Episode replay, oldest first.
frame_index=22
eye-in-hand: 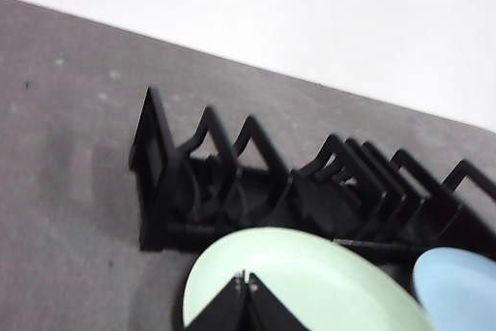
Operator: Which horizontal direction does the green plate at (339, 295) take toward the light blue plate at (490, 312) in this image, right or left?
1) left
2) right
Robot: 2
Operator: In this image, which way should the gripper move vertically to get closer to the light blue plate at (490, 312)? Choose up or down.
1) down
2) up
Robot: 1
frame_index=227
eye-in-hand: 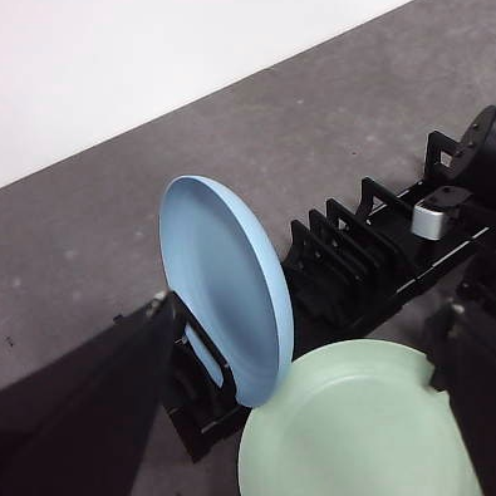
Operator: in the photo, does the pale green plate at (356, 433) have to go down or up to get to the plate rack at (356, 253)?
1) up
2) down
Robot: 1
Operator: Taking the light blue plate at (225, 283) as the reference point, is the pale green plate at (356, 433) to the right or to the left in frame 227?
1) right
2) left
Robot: 1
